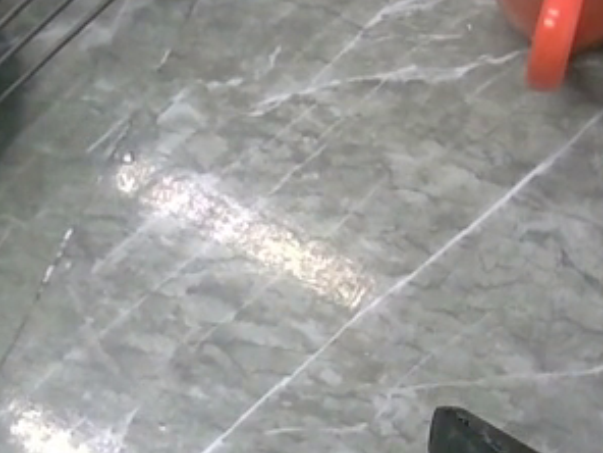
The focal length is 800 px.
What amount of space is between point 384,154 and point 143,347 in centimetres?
14.6

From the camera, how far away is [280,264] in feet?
1.245

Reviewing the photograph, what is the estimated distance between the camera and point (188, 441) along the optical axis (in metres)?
0.364

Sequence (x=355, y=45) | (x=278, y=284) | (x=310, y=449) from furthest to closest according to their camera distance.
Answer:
(x=355, y=45)
(x=278, y=284)
(x=310, y=449)

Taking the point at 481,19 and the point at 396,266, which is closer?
the point at 396,266

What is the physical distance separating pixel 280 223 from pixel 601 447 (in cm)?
17.1

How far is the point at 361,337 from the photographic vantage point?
0.363 meters

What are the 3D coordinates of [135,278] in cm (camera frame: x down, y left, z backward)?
(2.6, 8.2, -39.0)

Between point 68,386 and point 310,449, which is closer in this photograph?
point 310,449

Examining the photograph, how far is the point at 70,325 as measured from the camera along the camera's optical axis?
1.280 feet

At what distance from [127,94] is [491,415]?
0.238 meters

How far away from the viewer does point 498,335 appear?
353 mm

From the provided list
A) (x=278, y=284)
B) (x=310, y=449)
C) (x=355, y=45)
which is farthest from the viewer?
(x=355, y=45)

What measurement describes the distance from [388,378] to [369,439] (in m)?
0.028

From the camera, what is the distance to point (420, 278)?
0.366 meters

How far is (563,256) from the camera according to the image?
0.358 meters

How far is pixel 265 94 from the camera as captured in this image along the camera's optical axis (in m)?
0.403

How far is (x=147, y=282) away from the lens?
0.389 m

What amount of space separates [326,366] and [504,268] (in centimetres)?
8.9

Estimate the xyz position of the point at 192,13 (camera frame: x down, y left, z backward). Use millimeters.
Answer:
(-108, 57, -423)

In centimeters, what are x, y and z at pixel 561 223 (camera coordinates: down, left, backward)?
(0.0, -11.2, -36.1)

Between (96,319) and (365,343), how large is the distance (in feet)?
0.436

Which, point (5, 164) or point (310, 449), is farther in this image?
point (5, 164)
